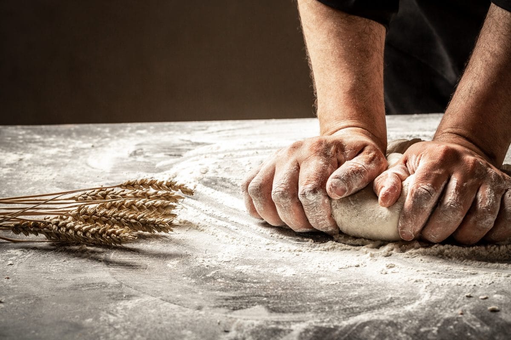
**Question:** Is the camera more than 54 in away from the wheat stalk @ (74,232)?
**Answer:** no

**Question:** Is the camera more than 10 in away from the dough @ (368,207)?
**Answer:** yes

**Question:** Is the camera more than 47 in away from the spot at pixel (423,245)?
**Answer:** no

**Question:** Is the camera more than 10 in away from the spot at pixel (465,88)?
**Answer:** yes

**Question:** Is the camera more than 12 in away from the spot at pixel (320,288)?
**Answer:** yes

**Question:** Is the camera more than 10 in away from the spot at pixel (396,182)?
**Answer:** yes

